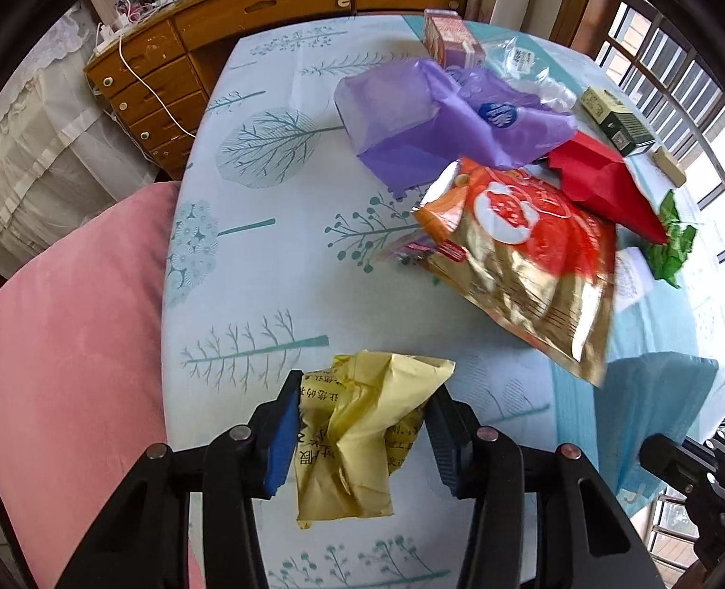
1. In this picture, how far from the camera is the surface at <256, 229>?
0.180 metres
2. Depth order question: does the surface at <582, 348> come after the surface at <435, 208> going away from the camera? Yes or no?
no
3. Please give distance of the surface at <250, 154> from the surface at <435, 208>.
0.158 metres
4. Q: distance between the surface at <467, 444> and the surface at <339, 522>?
0.110 metres
5. Work out how far the surface at <167, 142> is from the surface at <256, 229>.
1.047 metres
6. How do the surface at <250, 154> and the surface at <339, 522> compare, which is closer to the camera?
the surface at <339, 522>
7. At what distance from the camera does the surface at <467, 444> appear?
0.071 metres
8. Does the surface at <167, 142> lie beyond 0.43 metres of the camera? Yes or no?
yes
